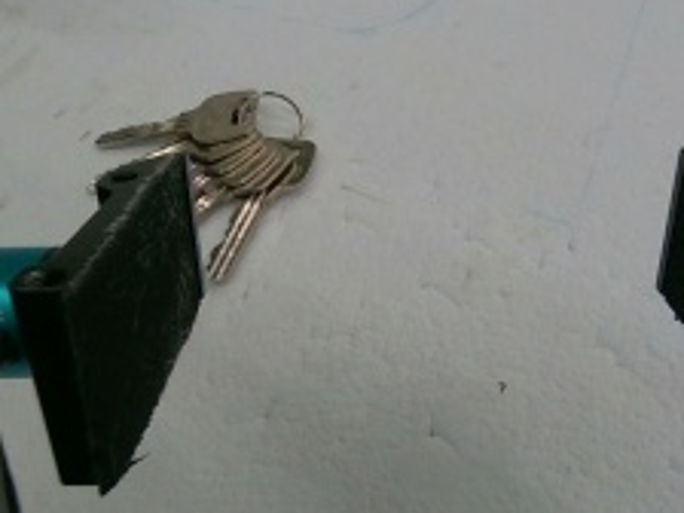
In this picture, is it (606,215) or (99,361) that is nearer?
(99,361)

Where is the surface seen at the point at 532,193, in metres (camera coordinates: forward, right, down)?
(0.185, 0.054, -0.018)

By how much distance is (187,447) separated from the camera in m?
0.152

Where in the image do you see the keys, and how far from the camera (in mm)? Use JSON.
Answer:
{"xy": [221, 163], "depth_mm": 193}

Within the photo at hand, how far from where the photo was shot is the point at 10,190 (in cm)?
19.7

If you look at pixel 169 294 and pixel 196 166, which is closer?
pixel 169 294

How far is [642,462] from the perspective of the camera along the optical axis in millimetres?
142

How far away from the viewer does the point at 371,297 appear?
0.170m

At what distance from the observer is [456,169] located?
192 mm

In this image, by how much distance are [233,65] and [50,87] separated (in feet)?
0.198

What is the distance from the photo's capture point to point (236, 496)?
0.476 ft

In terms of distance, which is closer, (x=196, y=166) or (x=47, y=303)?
(x=47, y=303)

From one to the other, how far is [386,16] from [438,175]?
76mm

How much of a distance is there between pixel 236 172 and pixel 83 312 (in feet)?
0.396

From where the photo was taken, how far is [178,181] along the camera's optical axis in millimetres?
103

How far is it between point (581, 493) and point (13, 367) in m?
0.113

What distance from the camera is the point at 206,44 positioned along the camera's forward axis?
230 millimetres

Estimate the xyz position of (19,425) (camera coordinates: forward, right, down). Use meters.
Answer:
(0.155, -0.072, 0.038)
